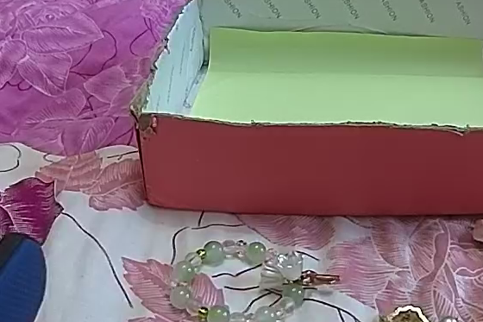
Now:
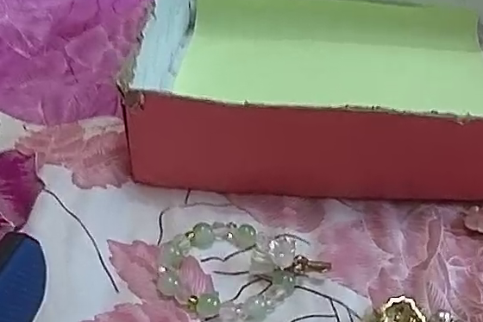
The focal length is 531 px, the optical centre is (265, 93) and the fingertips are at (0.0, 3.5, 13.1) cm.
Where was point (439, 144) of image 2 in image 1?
[441, 156]
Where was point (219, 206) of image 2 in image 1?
[231, 227]
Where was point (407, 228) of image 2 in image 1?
[414, 242]
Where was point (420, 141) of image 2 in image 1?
[422, 153]
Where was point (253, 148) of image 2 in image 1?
[261, 166]
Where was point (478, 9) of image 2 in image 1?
out of view
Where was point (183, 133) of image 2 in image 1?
[194, 154]
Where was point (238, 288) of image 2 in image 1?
[248, 302]
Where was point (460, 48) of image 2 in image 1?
[467, 74]
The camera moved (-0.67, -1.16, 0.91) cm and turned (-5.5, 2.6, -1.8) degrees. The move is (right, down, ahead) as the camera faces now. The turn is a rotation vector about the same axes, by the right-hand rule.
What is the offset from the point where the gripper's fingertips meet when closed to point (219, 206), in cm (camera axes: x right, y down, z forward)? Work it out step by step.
Same point in image 1: (231, 227)
Lens distortion: small
Without the rotation = (231, 227) rotated by (5.5, -2.6, 1.8) degrees = (204, 173)
Parallax in y = 173 - 206 = -33 px
Pixels from centre = 173 - 93 = 80 px
Depth = (focal length * move down - pixels from centre * move ahead) / parallax = (531 * (-1.16) - 80 * 0.91) / (-33) = (-615.96 - 72.8) / (-33) = -688.76 / (-33) = 20.9 cm
Right of the camera = (x - centre x) * depth / focal length = (219 - 265) * 20.9 / 531 = -1.8 cm
Down from the camera = (y - centre y) * depth / focal length = (206 - 93) * 20.9 / 531 = 4.4 cm
From the fingertips = (right, down, depth) - fingertips = (-1.8, 4.4, 20.9) - (0.0, 3.5, 13.1) = (-1.8, 0.9, 7.8) cm
If I closed now, would that point be between the fingertips? no
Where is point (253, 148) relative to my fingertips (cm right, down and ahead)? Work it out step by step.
Same point in image 1: (261, 166)
Lens distortion: small
Without the rotation = (261, 166) rotated by (5.5, -2.6, 1.8) degrees = (236, 114)
Parallax in y = 114 - 148 = -34 px
Pixels from centre = 114 - 93 = 21 px
Depth = (focal length * move down - pixels from centre * move ahead) / parallax = (531 * (-1.16) - 21 * 0.91) / (-34) = (-615.96 - 19.11) / (-34) = -635.07 / (-34) = 18.7 cm
Right of the camera = (x - centre x) * depth / focal length = (253 - 265) * 18.7 / 531 = -0.4 cm
Down from the camera = (y - centre y) * depth / focal length = (148 - 93) * 18.7 / 531 = 1.9 cm
From the fingertips = (right, down, depth) - fingertips = (-0.4, 1.9, 18.7) - (0.0, 3.5, 13.1) = (-0.4, -1.6, 5.6) cm
If I closed now, would that point be between the fingertips? no
